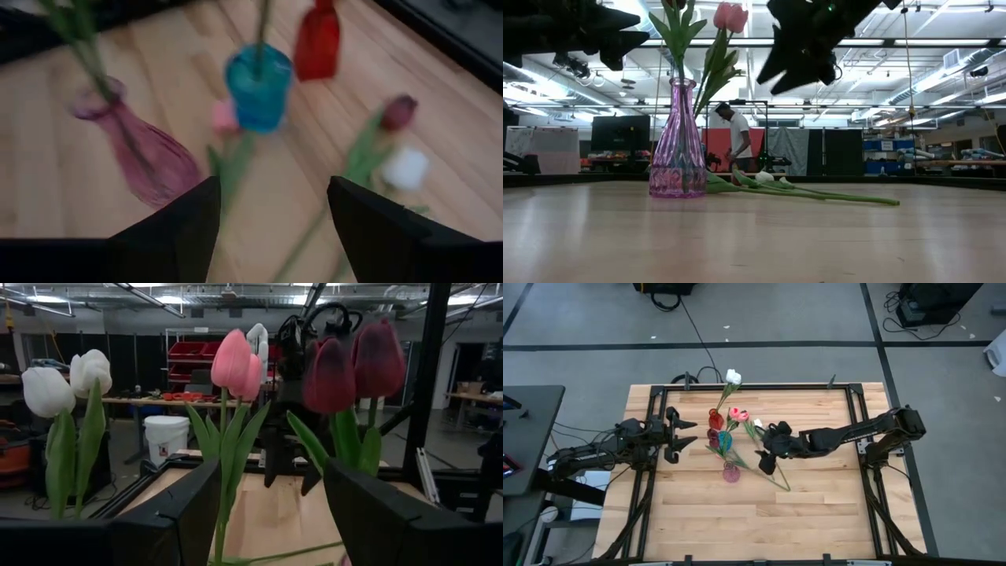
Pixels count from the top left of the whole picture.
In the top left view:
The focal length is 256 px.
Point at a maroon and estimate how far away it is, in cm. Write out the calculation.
Position in the image: (398, 112)
Edges: (390, 132), (405, 95)
Apparent size = √((405 - 390)² + (132 - 95)²) = 40 px
Physical size ≈ 4.4 cm
Distance = focal length × physical size / apparent size = 256 × 4.4 / 40 = 28.2 cm
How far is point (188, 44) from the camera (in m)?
0.397
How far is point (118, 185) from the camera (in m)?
0.284
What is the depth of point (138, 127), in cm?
19.4
